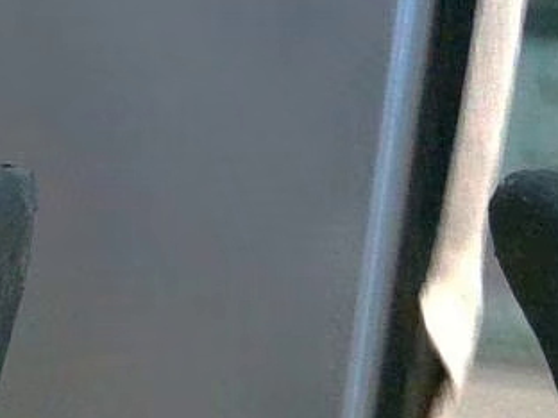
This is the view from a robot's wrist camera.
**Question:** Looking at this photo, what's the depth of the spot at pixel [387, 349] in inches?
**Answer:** Roughly 11.7 inches from the viewpoint.

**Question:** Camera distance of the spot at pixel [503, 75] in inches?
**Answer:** The spot at pixel [503, 75] sits about 10.3 inches away.

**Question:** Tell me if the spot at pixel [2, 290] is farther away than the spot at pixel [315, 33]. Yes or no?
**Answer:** No.

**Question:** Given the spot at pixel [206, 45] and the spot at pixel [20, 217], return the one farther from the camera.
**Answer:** It's the spot at pixel [206, 45].

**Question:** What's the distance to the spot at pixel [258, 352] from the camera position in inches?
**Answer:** 11.7 inches, roughly.

